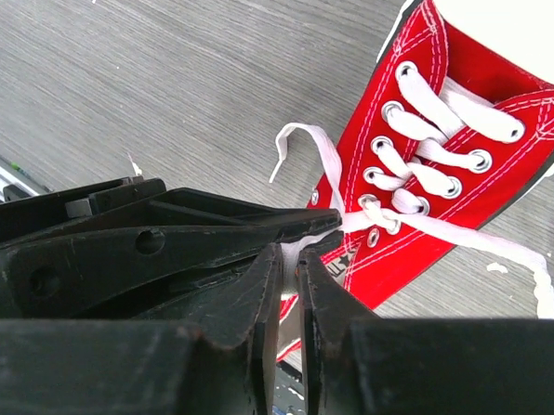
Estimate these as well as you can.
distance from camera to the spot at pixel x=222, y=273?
0.144 meters
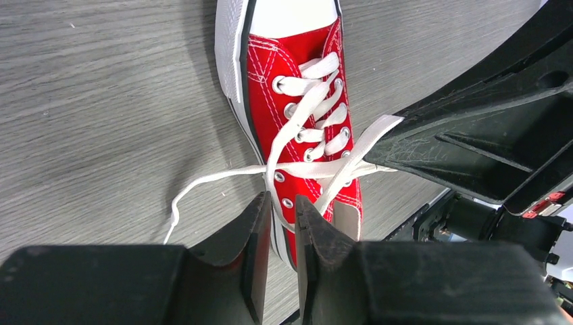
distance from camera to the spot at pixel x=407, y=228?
0.428 meters
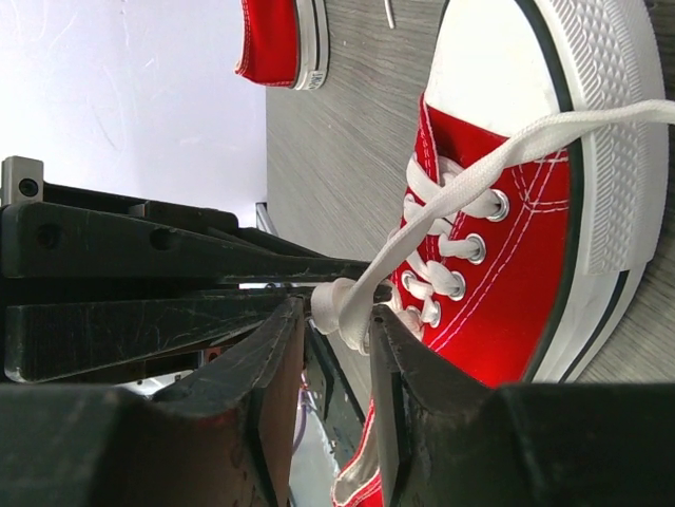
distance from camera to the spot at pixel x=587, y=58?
0.109 meters
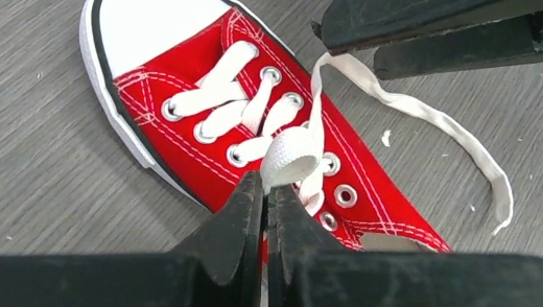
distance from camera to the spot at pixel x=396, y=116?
0.262 meters
